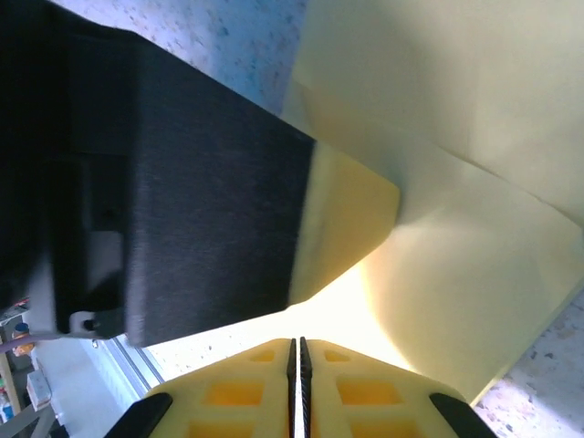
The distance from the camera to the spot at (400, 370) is 7.0 centimetres.
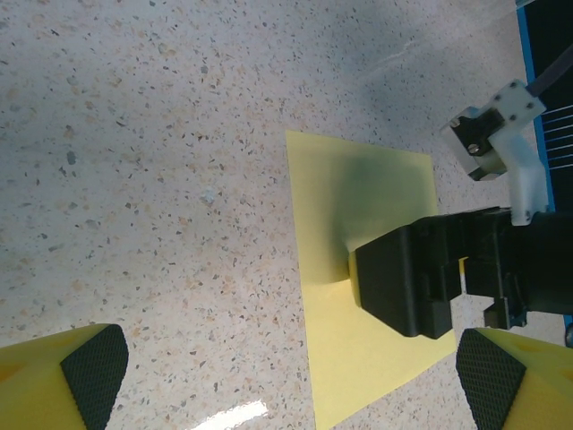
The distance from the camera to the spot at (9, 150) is 13.1 centimetres.
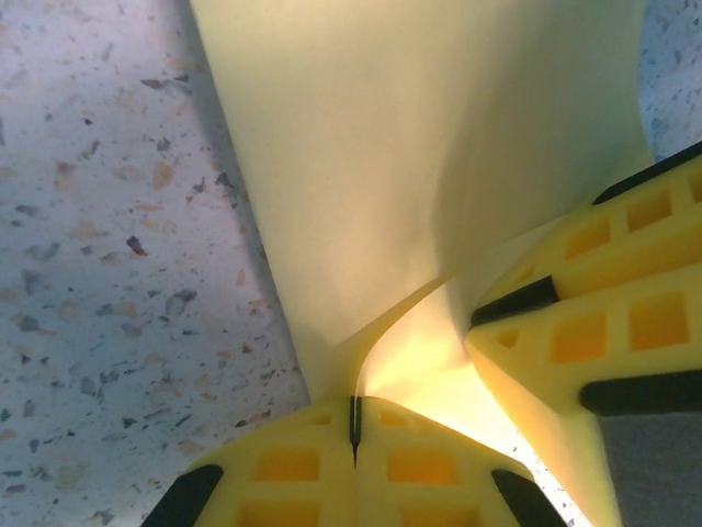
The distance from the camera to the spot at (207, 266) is 7.5 centimetres.
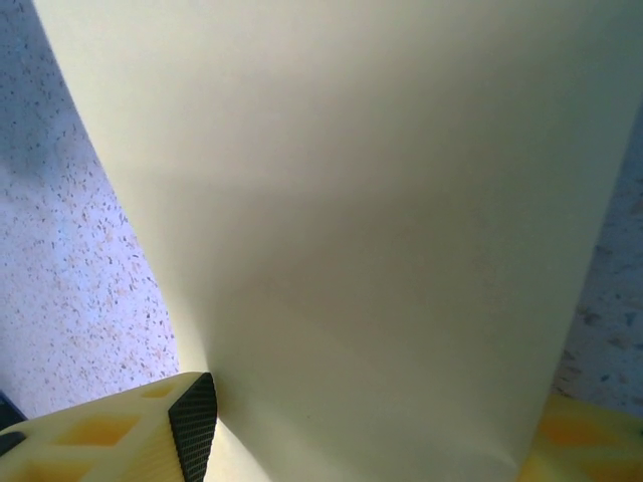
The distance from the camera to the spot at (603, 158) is 7.1 centimetres.
